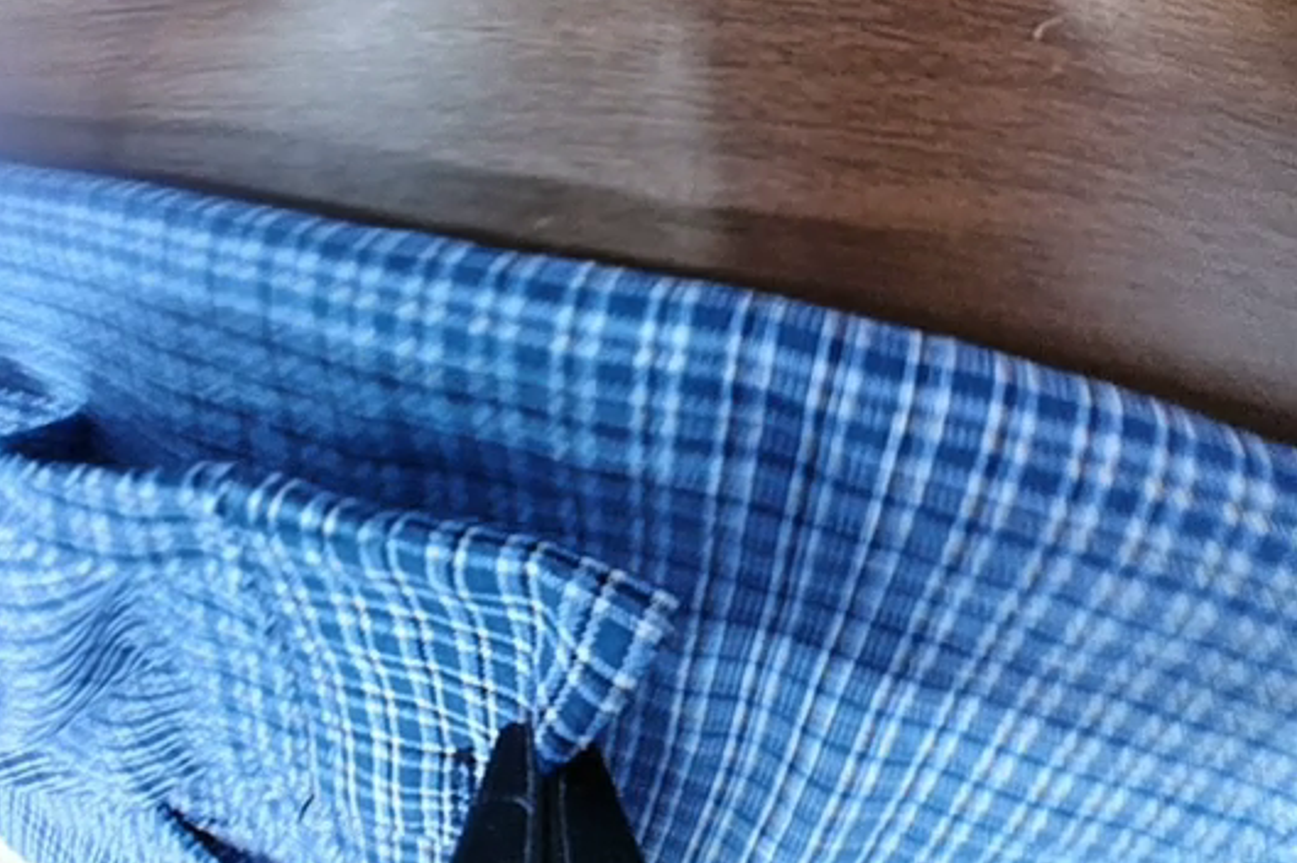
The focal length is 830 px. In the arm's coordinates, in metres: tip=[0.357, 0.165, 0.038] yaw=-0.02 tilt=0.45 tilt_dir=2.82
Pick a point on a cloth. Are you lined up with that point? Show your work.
Cloth: pixel (592, 646)
Going straight down, the gripper lands at: (608, 659)
Error right in the image ≈ 0.002 m
Error up in the image ≈ 0.013 m
Image right, in the arm's axes = (cos(yaw), sin(yaw)) = (cos(-0.02), sin(-0.02)) = (1.000, -0.020)
Image up, in the arm's axes = (-sin(yaw), cos(yaw)) = (0.020, 1.000)
Move = error right * image right + error up * image up = 0.002 * (1.000, -0.020) + 0.013 * (0.020, 1.000) = (0.002, 0.013) m
Goal = tip + move = (0.357, 0.165) + (0.002, 0.013) = (0.359, 0.178) m
Length of the move = sqrt(0.002^2 + 0.013^2) = 0.013 m
Lined up (within 0.02 m)? 0.013 < 0.02, so yes
